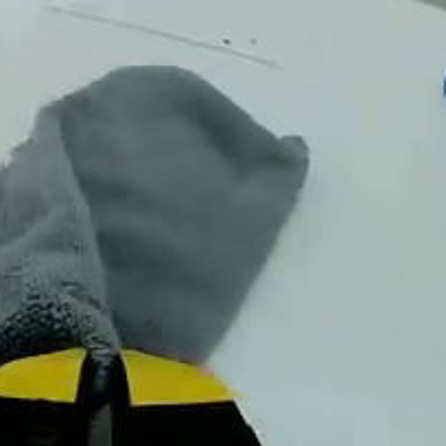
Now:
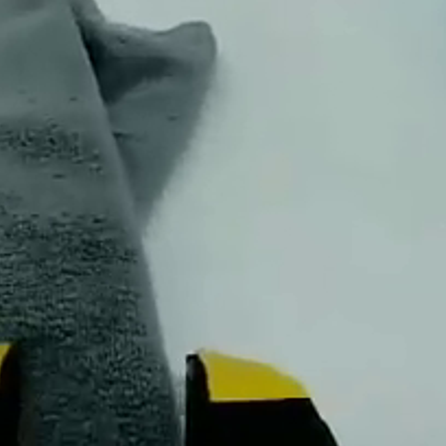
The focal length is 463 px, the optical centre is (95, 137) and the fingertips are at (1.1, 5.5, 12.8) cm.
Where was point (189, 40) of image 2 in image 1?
[289, 151]
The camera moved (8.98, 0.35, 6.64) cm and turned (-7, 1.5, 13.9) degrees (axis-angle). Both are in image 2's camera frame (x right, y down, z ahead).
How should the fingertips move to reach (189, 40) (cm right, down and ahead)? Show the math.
In image 1: (289, 151)
Lens distortion: too large to triangulate
Depth: about 23.2 cm
Right of the camera: about 4.8 cm
Down from the camera: about -5.0 cm
Offset = (right, down, depth) - fingertips = (4.8, -5.0, 23.2) - (1.1, 5.5, 12.8) = (3.7, -10.5, 10.4) cm
Would the fingertips close on that exact spot? no
